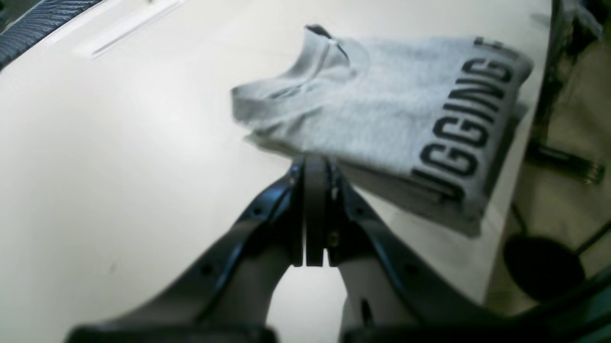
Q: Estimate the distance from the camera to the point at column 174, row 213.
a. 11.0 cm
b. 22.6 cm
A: b.
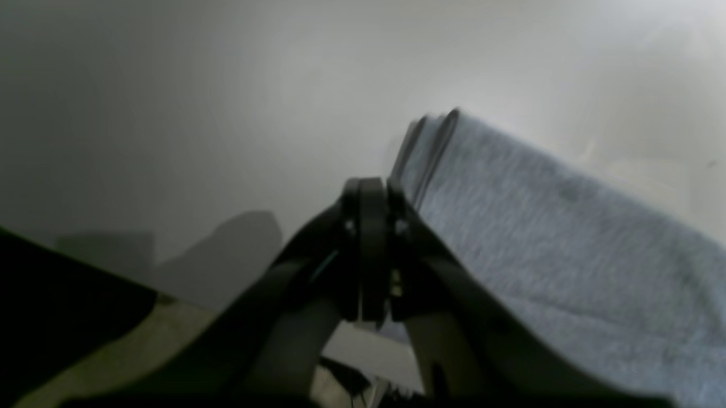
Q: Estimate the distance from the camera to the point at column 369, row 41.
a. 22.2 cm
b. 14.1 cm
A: a.
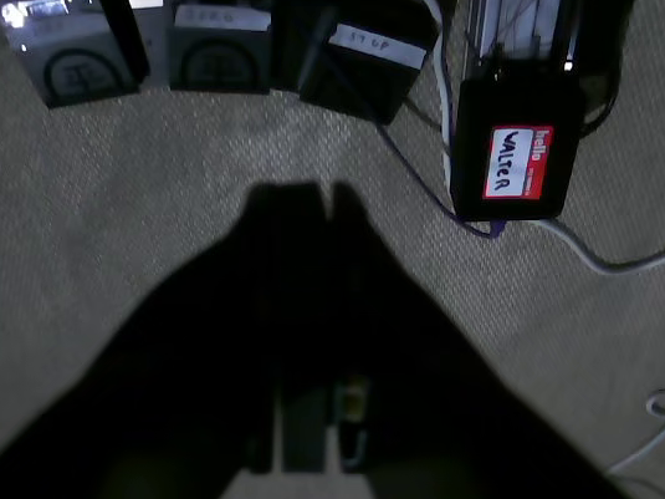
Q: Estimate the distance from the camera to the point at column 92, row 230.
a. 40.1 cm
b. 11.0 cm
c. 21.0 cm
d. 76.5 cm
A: d.
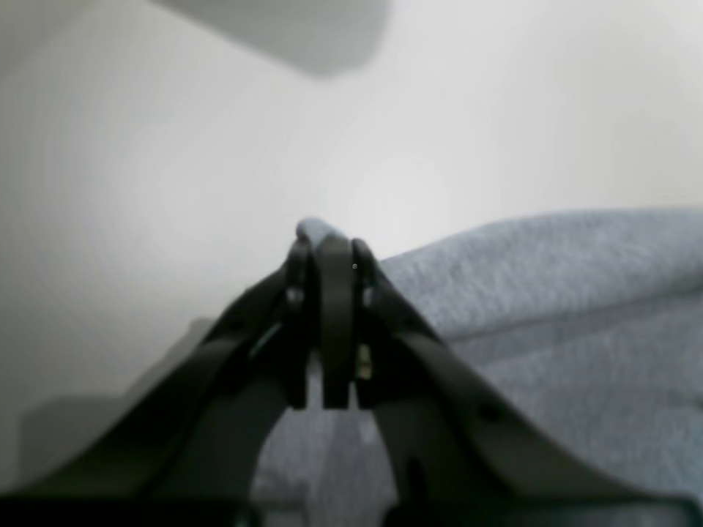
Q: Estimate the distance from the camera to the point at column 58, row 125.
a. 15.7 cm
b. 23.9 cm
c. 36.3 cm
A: b.
